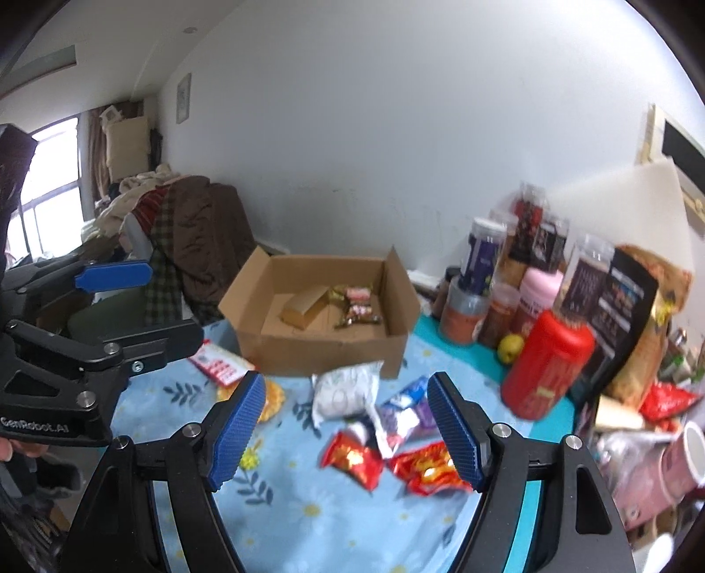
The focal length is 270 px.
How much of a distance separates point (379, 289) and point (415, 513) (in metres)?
0.438

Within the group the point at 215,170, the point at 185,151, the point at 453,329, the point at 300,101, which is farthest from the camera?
the point at 185,151

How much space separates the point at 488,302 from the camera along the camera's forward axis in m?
0.416

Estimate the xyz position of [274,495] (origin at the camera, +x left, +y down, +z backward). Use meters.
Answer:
(0.079, 0.210, -0.229)

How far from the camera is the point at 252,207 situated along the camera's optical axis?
1.140m

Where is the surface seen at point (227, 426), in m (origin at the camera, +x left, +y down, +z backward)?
(0.038, 0.040, -0.074)

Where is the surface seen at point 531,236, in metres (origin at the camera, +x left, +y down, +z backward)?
(-0.364, -0.126, -0.436)

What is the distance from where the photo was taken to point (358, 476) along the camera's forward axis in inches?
9.73

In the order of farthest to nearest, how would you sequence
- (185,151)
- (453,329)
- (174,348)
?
(185,151) → (453,329) → (174,348)

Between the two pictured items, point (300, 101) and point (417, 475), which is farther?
point (300, 101)

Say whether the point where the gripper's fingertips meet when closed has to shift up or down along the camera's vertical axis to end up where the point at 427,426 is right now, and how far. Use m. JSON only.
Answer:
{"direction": "down", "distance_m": 0.110}

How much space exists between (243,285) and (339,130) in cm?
57.7

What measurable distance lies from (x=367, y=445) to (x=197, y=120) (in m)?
1.945

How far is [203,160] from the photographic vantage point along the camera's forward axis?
135.9cm

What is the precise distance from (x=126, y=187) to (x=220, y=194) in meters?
1.598

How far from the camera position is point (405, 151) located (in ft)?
1.955

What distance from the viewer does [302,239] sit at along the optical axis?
98.0 centimetres

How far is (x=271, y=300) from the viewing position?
1.789 feet

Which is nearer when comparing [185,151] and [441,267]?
[441,267]

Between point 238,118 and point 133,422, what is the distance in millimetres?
1271

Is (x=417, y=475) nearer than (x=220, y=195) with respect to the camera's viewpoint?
Yes

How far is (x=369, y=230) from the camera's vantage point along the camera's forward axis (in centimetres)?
76.6

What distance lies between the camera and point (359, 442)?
0.277 m

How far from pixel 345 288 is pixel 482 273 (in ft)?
0.816

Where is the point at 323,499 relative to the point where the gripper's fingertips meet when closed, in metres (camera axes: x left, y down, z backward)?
(0.026, 0.174, -0.101)

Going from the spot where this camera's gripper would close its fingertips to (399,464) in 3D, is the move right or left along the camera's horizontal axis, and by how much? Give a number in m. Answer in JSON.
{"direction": "right", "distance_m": 0.059}

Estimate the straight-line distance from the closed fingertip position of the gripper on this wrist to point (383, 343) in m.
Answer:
0.223
